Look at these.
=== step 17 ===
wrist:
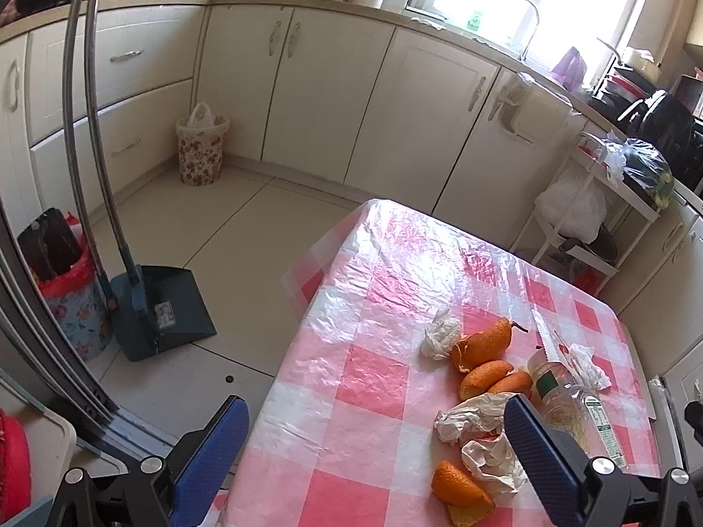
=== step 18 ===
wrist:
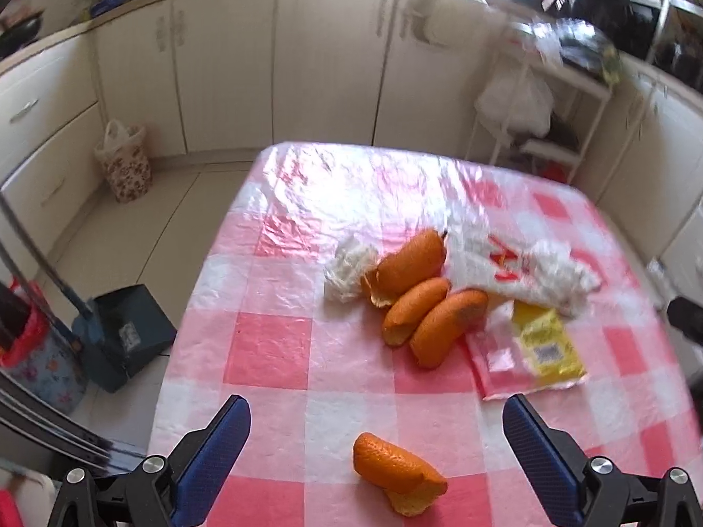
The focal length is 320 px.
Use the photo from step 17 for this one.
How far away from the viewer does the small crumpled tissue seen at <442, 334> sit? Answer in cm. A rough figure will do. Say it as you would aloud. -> Twenty-nine centimetres
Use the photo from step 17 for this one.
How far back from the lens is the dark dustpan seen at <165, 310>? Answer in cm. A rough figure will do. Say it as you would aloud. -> Sixty-seven centimetres
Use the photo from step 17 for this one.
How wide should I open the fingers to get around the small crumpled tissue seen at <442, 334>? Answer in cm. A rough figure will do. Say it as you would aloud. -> Three centimetres
